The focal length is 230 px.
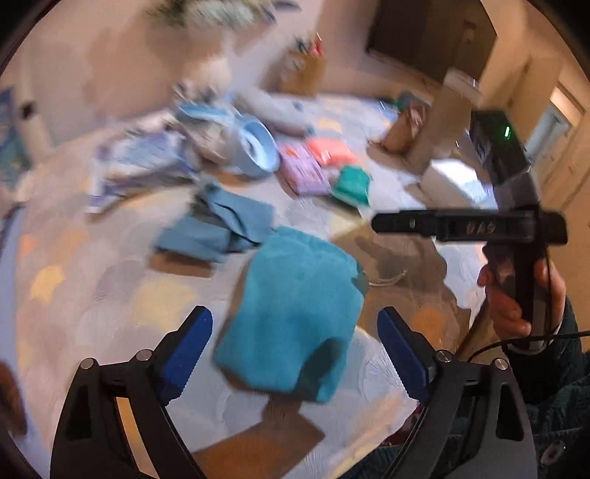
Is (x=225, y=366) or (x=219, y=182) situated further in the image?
(x=219, y=182)

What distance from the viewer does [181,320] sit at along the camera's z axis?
0.145m

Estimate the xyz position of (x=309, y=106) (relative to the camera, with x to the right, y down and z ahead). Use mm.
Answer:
(37, -286, 401)

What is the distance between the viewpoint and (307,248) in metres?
0.173

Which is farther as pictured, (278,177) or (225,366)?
(278,177)

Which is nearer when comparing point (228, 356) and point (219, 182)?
point (228, 356)

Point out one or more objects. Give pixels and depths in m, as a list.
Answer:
- folded turquoise towel (290,313): 0.133 m

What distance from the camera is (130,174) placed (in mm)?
170

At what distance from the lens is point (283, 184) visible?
247 millimetres

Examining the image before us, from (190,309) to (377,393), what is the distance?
155 millimetres

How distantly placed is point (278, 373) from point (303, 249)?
91 mm

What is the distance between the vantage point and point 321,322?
131 mm

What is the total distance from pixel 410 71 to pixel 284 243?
0.700 meters

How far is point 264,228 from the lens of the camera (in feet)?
0.642

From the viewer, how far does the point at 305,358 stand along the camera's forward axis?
12.3 cm

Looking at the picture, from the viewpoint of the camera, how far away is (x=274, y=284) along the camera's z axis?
0.475 ft

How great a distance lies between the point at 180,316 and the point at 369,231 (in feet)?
0.643

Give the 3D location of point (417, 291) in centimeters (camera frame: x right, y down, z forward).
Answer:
(12.5, 4.5, 19.8)
